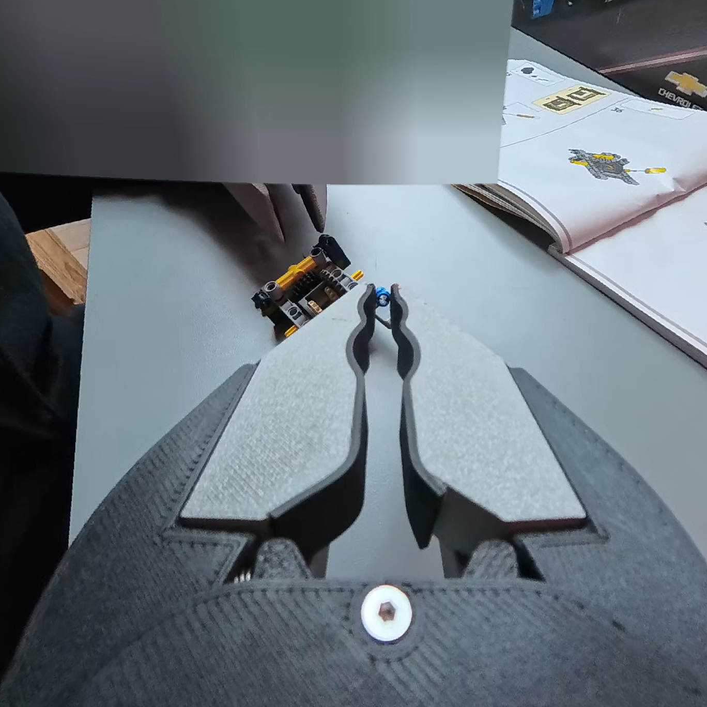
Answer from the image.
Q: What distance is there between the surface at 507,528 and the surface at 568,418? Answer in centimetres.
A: 2.9 centimetres
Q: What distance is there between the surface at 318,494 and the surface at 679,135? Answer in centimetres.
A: 36.8 centimetres
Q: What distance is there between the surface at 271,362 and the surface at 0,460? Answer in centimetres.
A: 20.0 centimetres
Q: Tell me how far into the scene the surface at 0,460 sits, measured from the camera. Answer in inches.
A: 8.7 inches
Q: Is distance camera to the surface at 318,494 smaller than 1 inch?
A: no
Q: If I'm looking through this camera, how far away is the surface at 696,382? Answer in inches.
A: 7.1 inches
